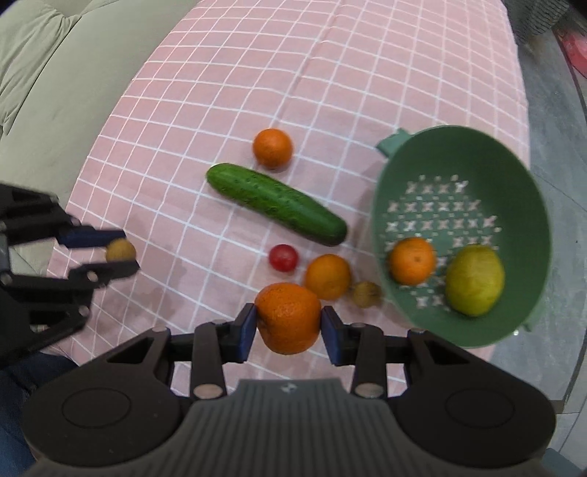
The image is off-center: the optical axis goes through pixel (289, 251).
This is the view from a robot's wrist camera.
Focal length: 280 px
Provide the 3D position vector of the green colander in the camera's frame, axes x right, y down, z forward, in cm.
(18.3, -6.9, 26.4)

